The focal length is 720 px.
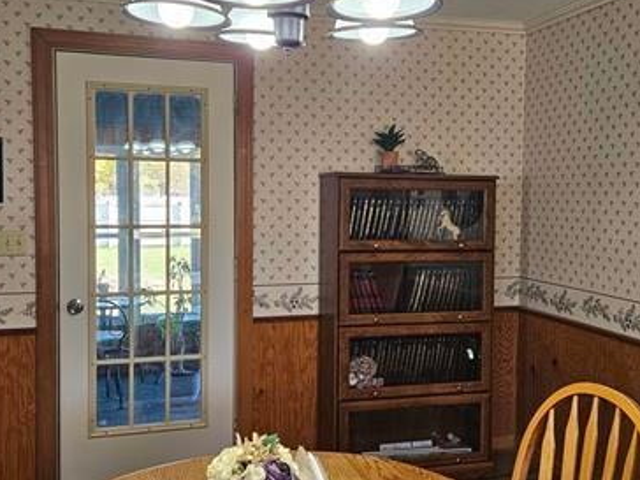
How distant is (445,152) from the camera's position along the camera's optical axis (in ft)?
12.6

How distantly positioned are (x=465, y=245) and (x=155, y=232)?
1483mm

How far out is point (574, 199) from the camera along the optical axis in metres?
3.48

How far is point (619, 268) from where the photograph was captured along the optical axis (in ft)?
10.2

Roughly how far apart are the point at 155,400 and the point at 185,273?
629 mm

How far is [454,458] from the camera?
3576 mm

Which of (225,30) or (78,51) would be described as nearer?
(225,30)

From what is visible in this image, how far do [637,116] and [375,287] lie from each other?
4.64 ft

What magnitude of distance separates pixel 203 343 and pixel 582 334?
183 centimetres

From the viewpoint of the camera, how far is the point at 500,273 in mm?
3945

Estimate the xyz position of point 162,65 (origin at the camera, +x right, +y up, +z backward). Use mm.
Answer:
(-734, 818, -3451)

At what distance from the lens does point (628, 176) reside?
306 cm

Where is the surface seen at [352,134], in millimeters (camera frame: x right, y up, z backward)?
(171, 543, -3716)

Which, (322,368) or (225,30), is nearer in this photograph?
(225,30)

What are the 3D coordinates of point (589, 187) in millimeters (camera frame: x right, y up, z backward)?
(1279, 250, -3345)

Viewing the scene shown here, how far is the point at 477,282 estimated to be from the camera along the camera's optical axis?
355 centimetres

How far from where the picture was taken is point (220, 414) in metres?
3.63

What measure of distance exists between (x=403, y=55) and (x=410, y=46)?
0.20ft

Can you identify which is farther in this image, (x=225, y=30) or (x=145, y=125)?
(x=145, y=125)

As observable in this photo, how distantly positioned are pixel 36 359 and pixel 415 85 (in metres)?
2.27

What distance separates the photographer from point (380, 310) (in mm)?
3488
